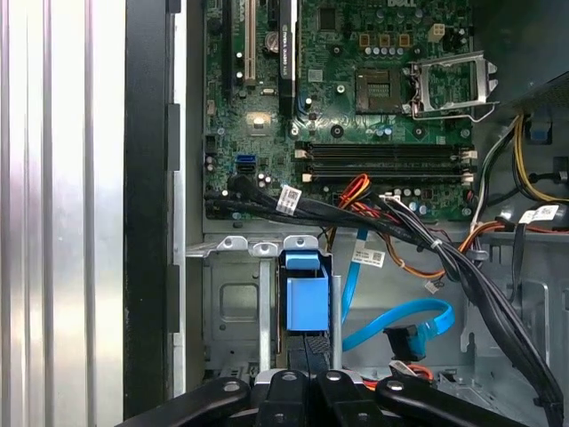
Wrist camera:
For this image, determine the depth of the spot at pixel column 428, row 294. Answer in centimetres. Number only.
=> 33.3
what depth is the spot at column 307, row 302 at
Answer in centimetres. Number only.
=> 17.8
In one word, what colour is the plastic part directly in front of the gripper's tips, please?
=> Blue
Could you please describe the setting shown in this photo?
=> It is the inside of an open desktop computer case.
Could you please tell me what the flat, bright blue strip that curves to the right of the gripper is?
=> A blue cable
